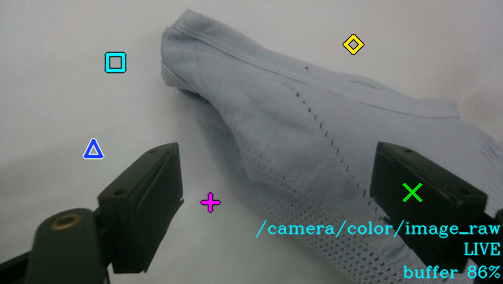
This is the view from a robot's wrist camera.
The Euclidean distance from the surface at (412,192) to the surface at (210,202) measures twelve centimetres.
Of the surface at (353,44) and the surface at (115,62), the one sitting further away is the surface at (353,44).
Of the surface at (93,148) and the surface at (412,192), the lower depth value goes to the surface at (412,192).
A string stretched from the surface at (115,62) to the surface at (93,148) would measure seven centimetres.
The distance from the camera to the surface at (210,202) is seventeen centimetres.
